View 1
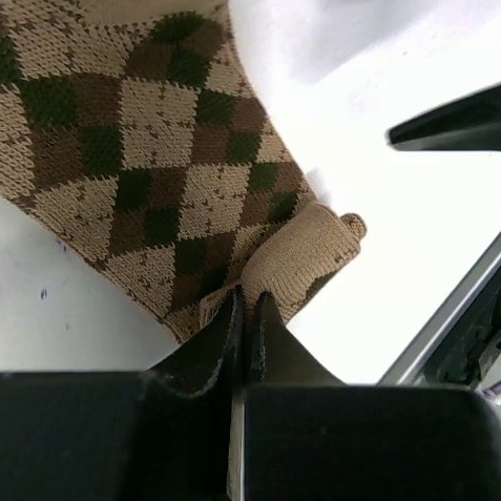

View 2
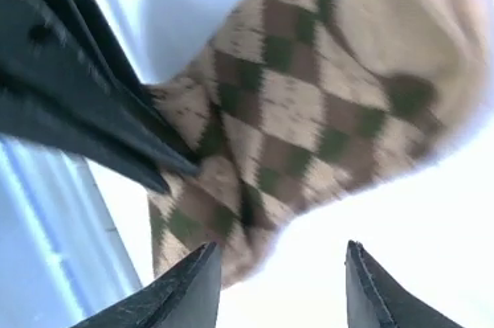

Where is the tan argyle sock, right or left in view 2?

right

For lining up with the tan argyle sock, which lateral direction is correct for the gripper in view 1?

left

